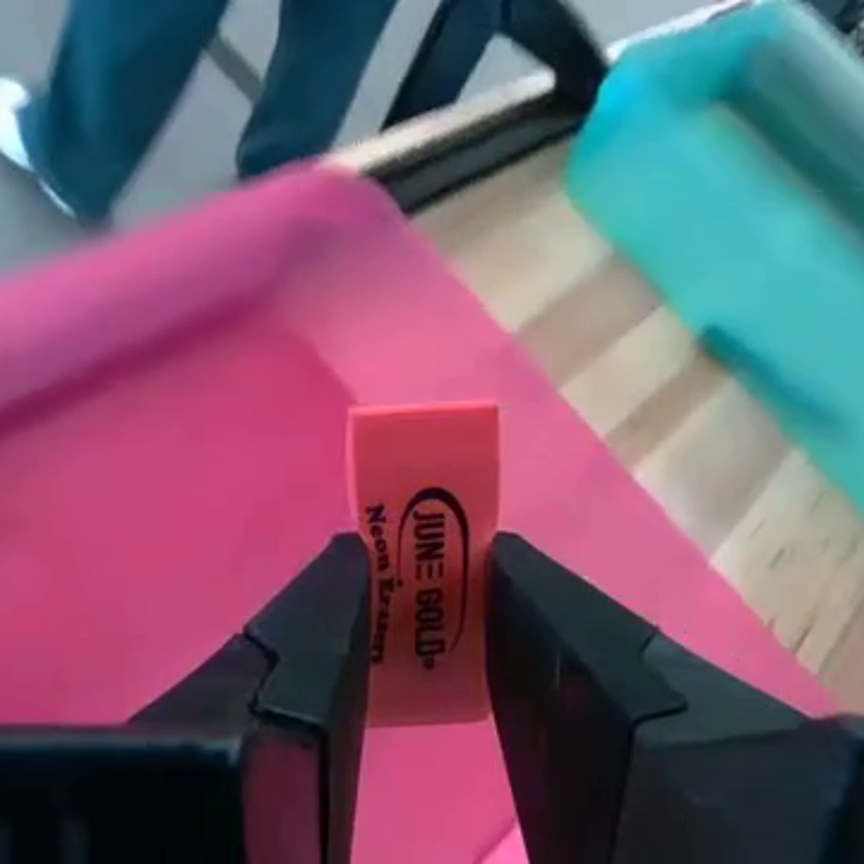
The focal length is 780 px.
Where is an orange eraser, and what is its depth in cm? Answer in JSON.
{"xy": [423, 447], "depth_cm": 9.6}
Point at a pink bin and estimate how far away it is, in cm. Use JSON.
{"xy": [8, 495], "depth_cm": 22.4}
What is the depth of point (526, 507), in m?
0.25
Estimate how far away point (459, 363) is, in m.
0.24
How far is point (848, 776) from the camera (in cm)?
4.1
